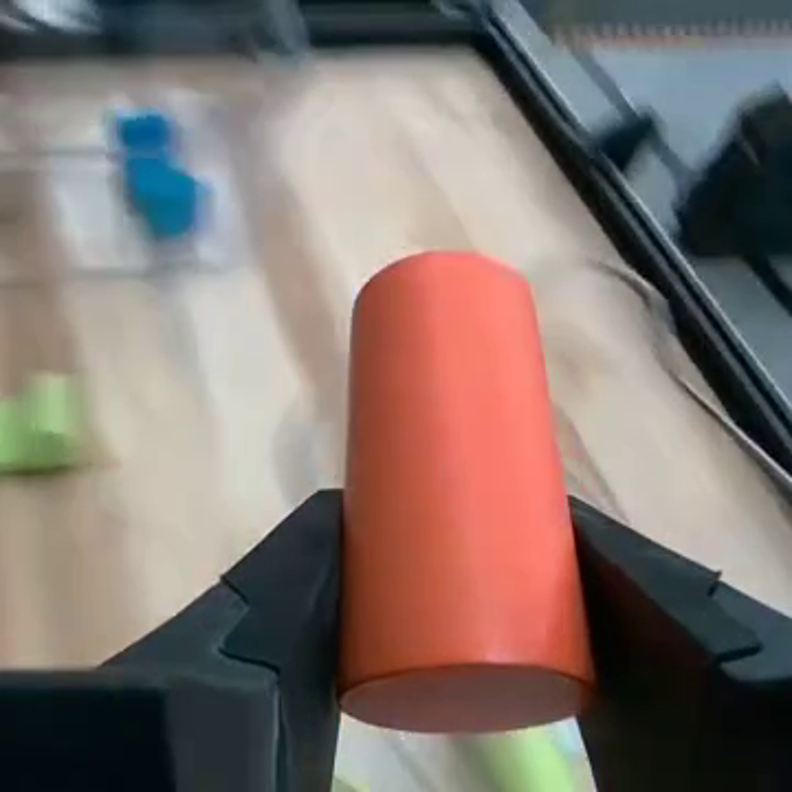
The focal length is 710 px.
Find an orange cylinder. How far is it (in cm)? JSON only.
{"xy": [465, 641], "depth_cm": 7.3}
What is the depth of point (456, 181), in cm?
46.3
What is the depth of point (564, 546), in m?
0.09
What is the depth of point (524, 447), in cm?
8.8
